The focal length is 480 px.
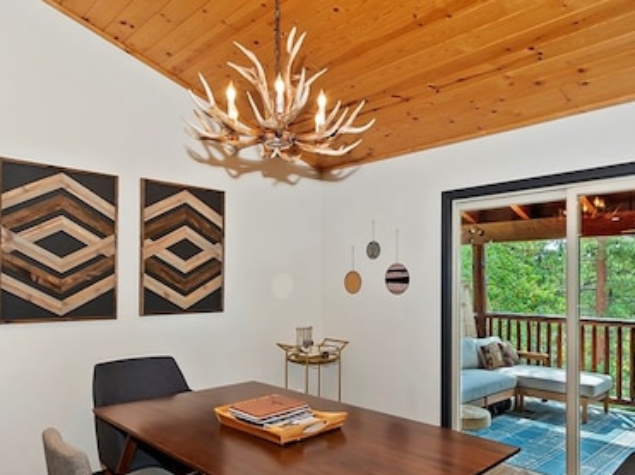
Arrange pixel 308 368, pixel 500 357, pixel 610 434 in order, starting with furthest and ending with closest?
pixel 308 368 → pixel 500 357 → pixel 610 434

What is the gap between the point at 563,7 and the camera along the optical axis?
7.16 ft

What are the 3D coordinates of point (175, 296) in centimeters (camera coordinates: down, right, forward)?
(45, -102, 364)

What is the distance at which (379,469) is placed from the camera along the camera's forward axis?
158cm

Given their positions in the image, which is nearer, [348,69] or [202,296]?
[348,69]

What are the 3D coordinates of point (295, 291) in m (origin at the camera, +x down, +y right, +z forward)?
(0.50, -0.18, 4.39)

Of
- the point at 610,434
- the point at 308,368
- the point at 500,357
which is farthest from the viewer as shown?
the point at 308,368

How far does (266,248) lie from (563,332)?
8.00 ft

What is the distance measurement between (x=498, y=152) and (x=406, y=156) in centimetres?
83

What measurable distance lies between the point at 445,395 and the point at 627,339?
130cm

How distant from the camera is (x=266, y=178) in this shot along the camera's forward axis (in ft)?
13.9

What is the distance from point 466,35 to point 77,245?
2.60 meters

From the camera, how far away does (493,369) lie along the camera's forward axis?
138 inches

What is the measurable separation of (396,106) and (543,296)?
1653 mm

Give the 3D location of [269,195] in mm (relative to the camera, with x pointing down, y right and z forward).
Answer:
(-342, -388, 4270)

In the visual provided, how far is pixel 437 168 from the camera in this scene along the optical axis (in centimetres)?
372

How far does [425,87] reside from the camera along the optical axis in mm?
3071

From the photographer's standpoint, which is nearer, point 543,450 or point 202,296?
point 543,450

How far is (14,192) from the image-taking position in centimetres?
305

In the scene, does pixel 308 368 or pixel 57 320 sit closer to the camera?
pixel 57 320

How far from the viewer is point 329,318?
14.8 feet

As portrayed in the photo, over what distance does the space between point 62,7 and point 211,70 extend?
2.99 ft

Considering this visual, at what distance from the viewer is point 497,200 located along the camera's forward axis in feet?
11.1
